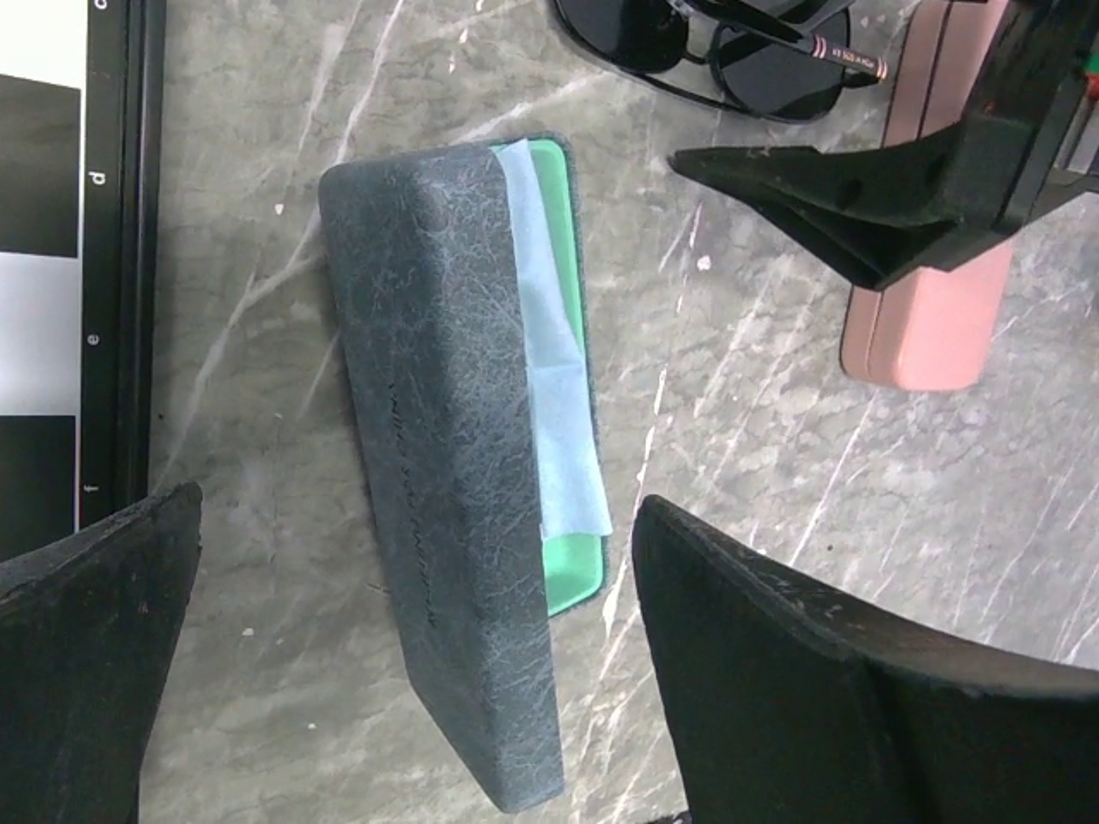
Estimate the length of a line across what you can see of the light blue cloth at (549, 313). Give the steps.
True span ≈ 12.7 cm
Edges: (530, 148), (576, 532)
Span in pixels = √((576 - 530)² + (532 - 148)²) = 387 px
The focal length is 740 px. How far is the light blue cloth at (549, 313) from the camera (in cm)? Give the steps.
Distance = focal length × true span / span in pixels = 740 × 12.7 / 387 = 24.3 cm
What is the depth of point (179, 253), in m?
0.192
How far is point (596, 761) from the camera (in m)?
0.320
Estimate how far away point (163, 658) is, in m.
0.132
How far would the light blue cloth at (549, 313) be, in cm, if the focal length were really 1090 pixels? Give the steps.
Distance = focal length × true span / span in pixels = 1090 × 12.7 / 387 = 35.8 cm
